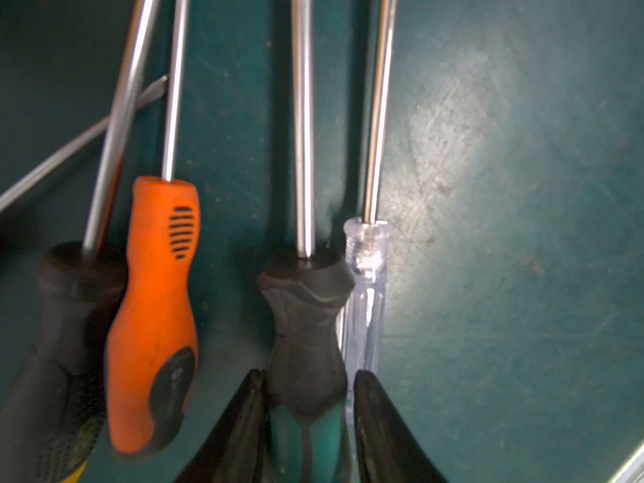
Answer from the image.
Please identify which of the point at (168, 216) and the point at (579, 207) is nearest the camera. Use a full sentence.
Out of the point at (168, 216) and the point at (579, 207), closest to the camera is the point at (168, 216).
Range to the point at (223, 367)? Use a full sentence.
The camera sees the point at (223, 367) at a depth of 0.105 metres.
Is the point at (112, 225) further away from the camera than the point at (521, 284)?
nope
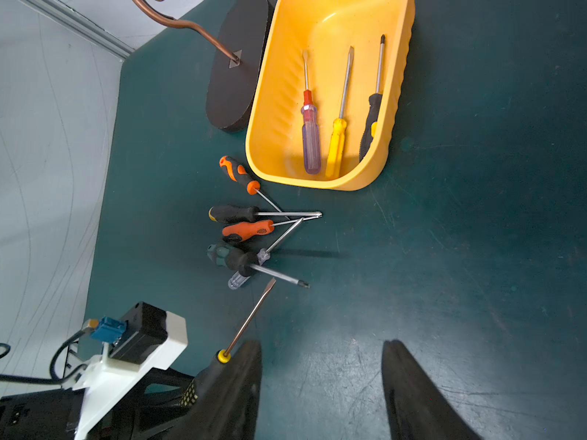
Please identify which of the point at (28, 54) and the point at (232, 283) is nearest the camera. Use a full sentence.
Out of the point at (28, 54) and the point at (232, 283), closest to the camera is the point at (232, 283).
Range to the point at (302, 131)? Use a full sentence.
The camera sees the point at (302, 131) at a depth of 0.313 metres.
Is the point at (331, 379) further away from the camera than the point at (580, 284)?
yep
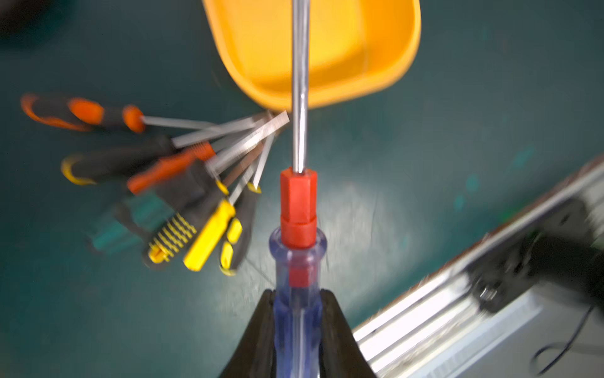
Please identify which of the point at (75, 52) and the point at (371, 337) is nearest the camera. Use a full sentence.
Out of the point at (75, 52) and the point at (371, 337), closest to the camera is the point at (75, 52).
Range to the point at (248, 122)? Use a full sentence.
The camera sees the point at (248, 122) at a depth of 0.218 metres.
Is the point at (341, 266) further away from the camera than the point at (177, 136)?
yep
